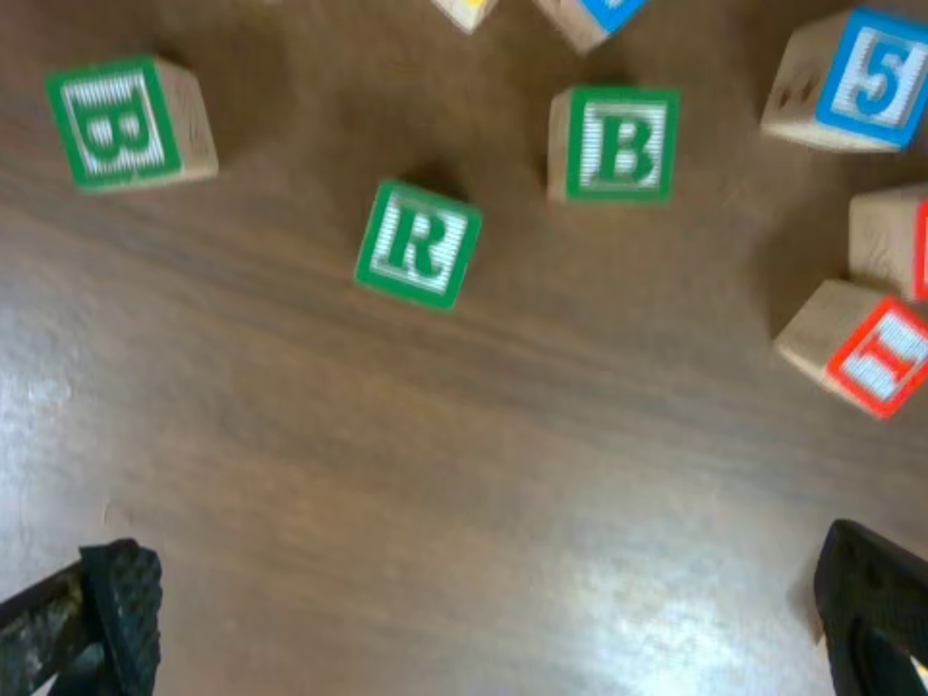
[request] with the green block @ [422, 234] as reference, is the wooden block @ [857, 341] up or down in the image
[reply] down
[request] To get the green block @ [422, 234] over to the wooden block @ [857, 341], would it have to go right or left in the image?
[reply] right
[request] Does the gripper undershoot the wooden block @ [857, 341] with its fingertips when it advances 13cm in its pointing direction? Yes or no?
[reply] no
